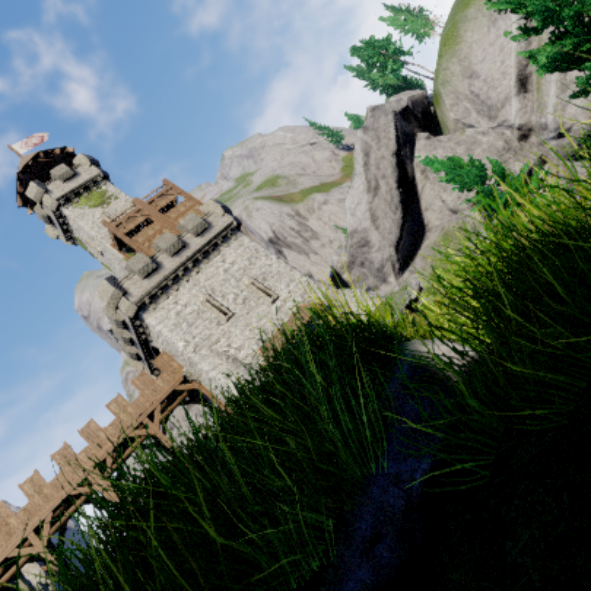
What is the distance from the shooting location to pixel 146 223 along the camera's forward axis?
3848 cm

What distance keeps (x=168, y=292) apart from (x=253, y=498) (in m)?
31.3

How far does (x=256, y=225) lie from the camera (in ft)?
220

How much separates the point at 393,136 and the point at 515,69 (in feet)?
35.0

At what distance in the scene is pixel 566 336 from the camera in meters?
2.21

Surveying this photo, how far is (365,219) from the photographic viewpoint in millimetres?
39752

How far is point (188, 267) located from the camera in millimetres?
33724

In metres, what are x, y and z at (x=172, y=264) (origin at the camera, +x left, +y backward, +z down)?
(8.84, -33.19, -2.33)

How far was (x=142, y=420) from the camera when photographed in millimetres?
30971

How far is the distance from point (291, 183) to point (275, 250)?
13073 mm

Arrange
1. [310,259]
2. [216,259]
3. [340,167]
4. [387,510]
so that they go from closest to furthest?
[387,510] → [216,259] → [310,259] → [340,167]

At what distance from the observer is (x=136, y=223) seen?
36.1 meters

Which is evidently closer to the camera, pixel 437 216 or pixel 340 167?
pixel 437 216

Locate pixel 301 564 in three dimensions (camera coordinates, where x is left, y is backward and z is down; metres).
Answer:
(-0.02, -2.35, 1.21)

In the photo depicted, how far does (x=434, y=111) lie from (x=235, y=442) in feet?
162

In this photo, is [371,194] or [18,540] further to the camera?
[371,194]

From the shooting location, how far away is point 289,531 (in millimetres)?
2344

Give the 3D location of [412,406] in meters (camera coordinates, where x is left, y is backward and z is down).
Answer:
(-0.67, -2.84, 0.62)

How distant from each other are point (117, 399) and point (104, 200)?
18705mm

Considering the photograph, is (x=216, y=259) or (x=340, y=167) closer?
(x=216, y=259)

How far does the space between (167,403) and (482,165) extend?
1059 inches

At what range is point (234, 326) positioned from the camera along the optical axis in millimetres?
31478

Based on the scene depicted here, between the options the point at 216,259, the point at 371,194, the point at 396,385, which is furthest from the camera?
the point at 371,194
